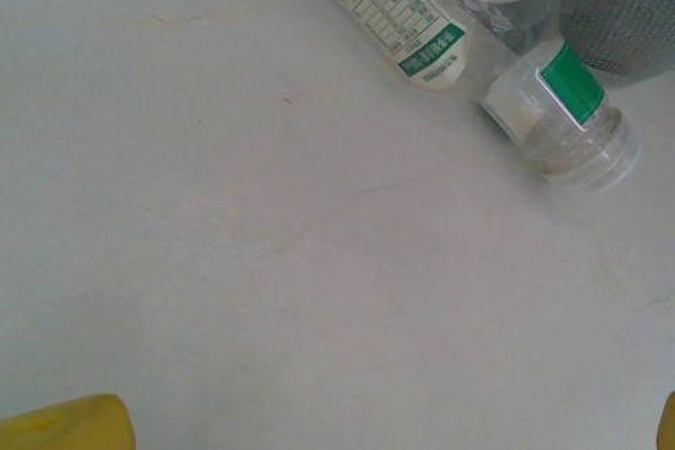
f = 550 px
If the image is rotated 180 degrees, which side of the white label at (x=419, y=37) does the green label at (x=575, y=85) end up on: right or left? left
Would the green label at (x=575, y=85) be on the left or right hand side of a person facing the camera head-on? left
